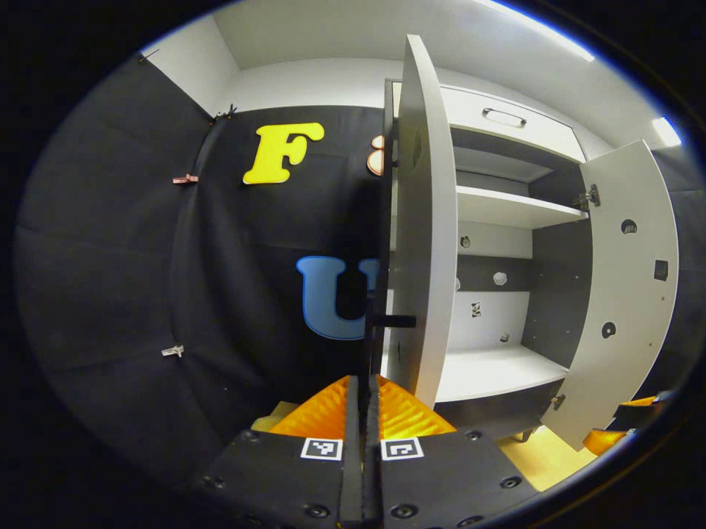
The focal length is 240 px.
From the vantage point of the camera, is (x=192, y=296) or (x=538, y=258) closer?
(x=538, y=258)

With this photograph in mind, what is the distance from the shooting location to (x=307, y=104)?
709 mm

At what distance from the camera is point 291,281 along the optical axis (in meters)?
0.673

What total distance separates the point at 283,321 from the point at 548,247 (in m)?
0.838

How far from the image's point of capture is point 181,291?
67.4cm

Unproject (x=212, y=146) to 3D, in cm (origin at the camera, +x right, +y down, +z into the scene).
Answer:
(-54.8, -51.8, 68.1)

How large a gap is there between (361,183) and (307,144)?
0.247 meters

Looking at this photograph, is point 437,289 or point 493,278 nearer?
point 437,289

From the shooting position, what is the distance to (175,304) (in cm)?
66.5

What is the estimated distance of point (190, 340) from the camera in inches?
26.58

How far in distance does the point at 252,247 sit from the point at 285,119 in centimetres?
54.0

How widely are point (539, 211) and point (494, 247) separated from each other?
210 millimetres

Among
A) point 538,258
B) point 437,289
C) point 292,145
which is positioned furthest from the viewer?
point 292,145

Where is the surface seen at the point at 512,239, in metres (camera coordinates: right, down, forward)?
(0.471, -0.085, 0.580)

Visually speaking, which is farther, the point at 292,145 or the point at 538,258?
the point at 292,145

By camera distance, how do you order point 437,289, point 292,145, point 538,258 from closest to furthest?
point 437,289 → point 538,258 → point 292,145

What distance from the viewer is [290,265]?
673 millimetres

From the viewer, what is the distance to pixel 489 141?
1.280 ft

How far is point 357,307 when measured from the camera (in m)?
0.672

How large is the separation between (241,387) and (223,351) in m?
0.171

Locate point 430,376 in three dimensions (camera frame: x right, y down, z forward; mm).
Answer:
(51, 84, 133)

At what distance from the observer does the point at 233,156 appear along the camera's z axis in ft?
2.237

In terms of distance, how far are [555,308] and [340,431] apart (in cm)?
71.4
